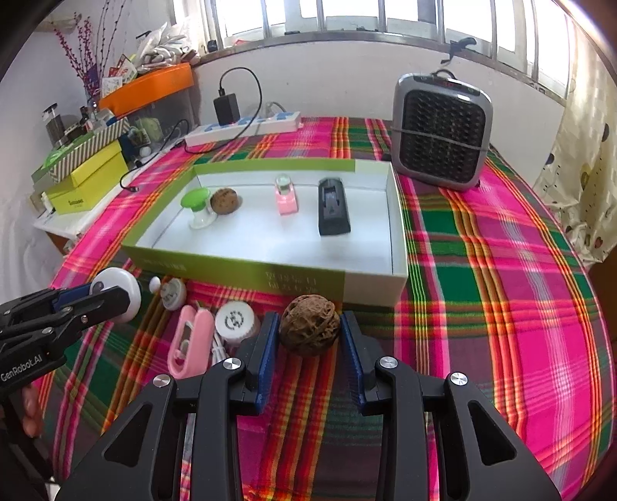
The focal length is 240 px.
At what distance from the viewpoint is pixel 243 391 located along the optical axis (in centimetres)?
6.8

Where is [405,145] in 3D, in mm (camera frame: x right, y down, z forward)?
(111, -127, 229)

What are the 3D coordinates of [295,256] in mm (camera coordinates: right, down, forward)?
(-9, -2, 191)

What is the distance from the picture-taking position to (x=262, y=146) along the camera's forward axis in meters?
0.366

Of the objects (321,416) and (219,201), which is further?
(219,201)

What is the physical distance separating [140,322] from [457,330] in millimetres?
246

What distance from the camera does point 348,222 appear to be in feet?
0.624

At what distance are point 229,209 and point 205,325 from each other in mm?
137

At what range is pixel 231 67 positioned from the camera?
0.450 metres

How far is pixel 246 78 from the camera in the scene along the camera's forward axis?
1.539ft

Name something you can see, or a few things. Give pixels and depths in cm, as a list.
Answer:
- grey fan heater (442, 133): 19.8 cm
- white cap (236, 322): 13.7 cm
- pink clip (286, 195): 21.5 cm
- orange tray (149, 89): 34.7 cm
- white power strip (238, 126): 40.5 cm
- green-topped stamp (199, 206): 21.3 cm

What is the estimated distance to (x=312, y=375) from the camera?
12.9 centimetres

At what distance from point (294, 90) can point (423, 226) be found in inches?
19.31

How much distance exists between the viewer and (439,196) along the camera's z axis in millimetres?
231

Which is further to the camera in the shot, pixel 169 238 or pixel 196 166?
pixel 196 166

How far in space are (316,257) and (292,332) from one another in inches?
3.64

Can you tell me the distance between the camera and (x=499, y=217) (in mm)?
206

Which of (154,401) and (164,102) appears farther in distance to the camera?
(164,102)
